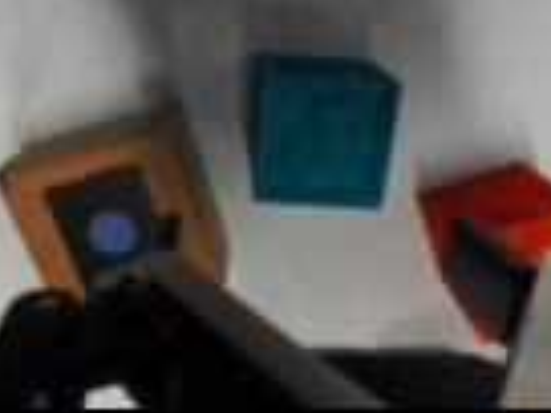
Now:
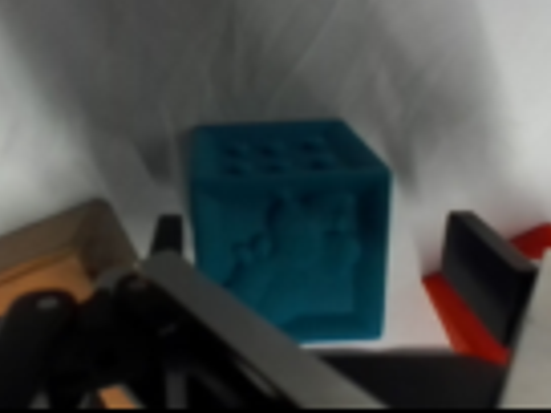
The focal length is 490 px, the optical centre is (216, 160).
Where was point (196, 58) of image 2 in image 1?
[265, 0]
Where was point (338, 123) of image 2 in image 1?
[366, 62]
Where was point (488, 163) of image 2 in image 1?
[476, 107]
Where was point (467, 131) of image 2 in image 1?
[463, 79]
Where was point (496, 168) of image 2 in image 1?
[482, 111]
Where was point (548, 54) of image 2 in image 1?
[531, 25]
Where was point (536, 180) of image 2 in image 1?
[512, 124]
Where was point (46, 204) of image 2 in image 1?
[136, 102]
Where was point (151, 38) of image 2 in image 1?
out of view
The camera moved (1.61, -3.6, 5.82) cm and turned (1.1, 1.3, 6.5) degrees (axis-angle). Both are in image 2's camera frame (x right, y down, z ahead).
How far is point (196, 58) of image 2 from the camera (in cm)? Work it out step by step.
Match in image 1: (265, 0)
Lens distortion: small
Corrected for the turn = (265, 0) rotated by (-1.1, -1.3, -6.5) degrees = (236, 7)
Disparity in y = 7 - 58 = -51 px
Pixels from centre = 7 - 160 = -153 px
Depth = (focal length × move down - pixels from centre × move ahead) / disparity = (490 × (-3.6) - (-153) × 5.82) / (-51) = (-1764 - (-890.46)) / (-51) = -873.54 / (-51) = 17.1 cm
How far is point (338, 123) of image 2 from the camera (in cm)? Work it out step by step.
Match in image 1: (366, 62)
Lens distortion: small
Corrected for the turn = (366, 62) rotated by (-1.1, -1.3, -6.5) degrees = (342, 57)
Disparity in y = 57 - 123 = -66 px
Pixels from centre = 57 - 160 = -103 px
Depth = (focal length × move down - pixels from centre × move ahead) / disparity = (490 × (-3.6) - (-103) × 5.82) / (-66) = (-1764 - (-599.46)) / (-66) = -1164.54 / (-66) = 17.6 cm
